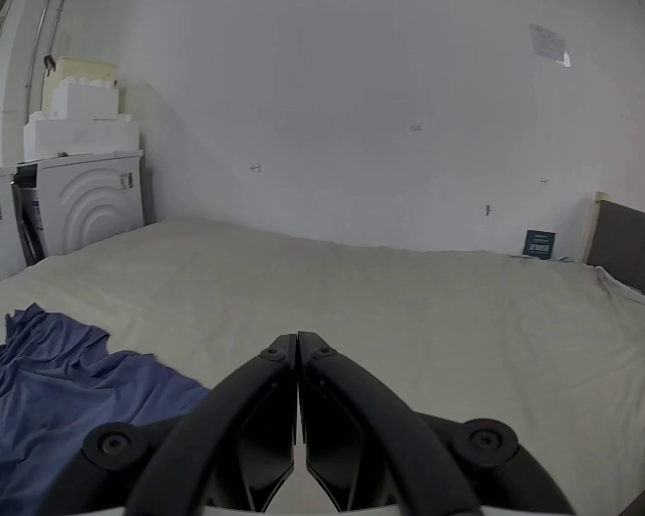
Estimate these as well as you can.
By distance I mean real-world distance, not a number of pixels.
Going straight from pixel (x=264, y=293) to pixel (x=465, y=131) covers 91.4 cm.
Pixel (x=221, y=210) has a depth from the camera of 112.9 cm.
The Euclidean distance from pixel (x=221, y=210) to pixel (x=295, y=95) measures 60.8 cm.
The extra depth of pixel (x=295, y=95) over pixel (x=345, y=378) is 81.5 cm.
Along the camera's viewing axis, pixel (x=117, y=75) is 95.3 cm out.
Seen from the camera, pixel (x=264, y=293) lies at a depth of 59.3 cm.
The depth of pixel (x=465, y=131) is 83.1 cm.
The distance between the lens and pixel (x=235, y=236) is 97.2 cm.
